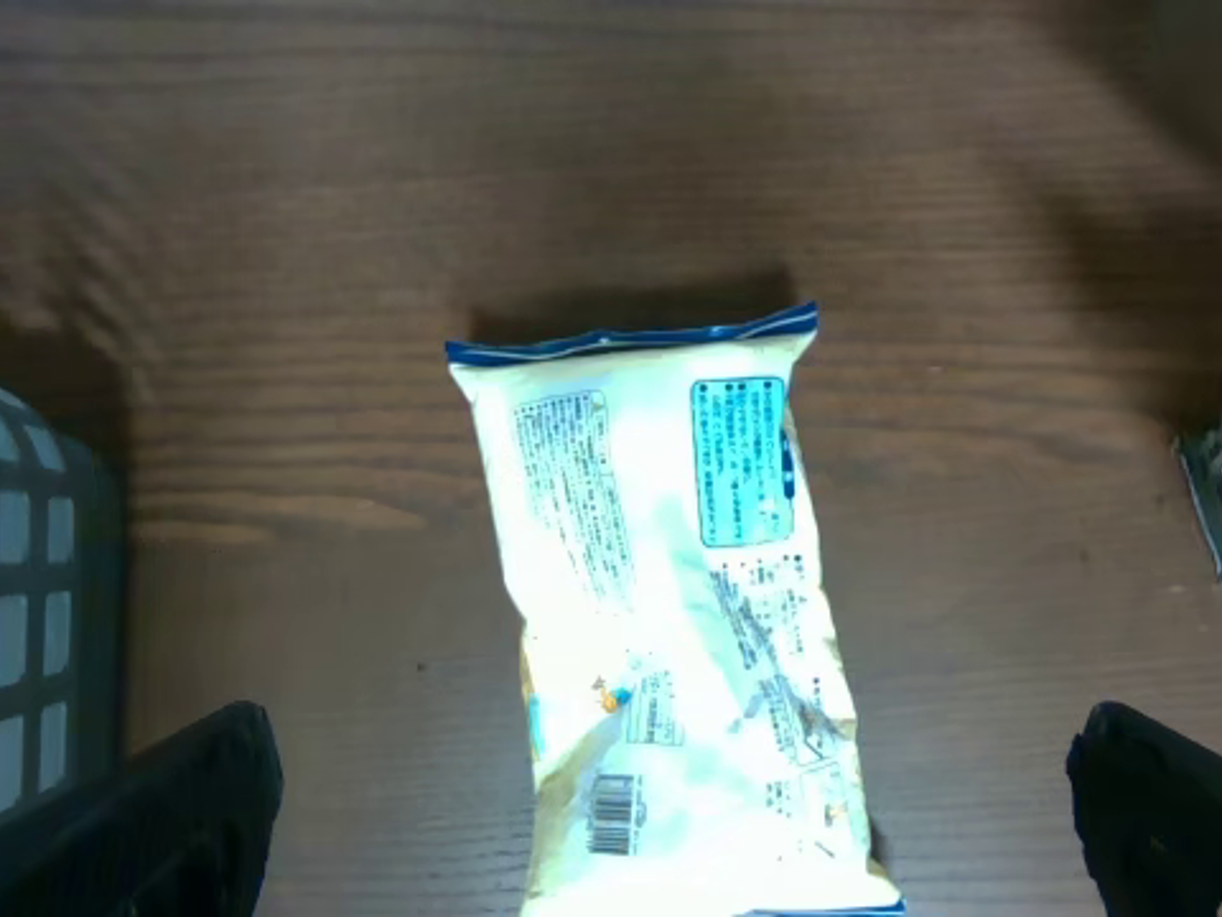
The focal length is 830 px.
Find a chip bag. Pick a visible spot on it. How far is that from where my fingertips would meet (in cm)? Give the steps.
Where the fingertips would meet: at (660, 752), depth ~ 9.5 cm
Chip bag: at (653, 513), depth ~ 28.4 cm
Forward = object depth - fingertip depth = 28.4 - 9.5 = 18.9 cm
Right of the fingertips ~ -0.4 cm
Down from the fingertips ~ -1.5 cm
Distance = sqrt(forward**2 + right**2 + down**2) = sqrt(18.9**2 + (-0.4)**2 + (-1.5)**2) = 19.0 cm
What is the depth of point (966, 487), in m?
0.32
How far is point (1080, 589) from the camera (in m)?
0.32
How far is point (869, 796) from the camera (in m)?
0.31
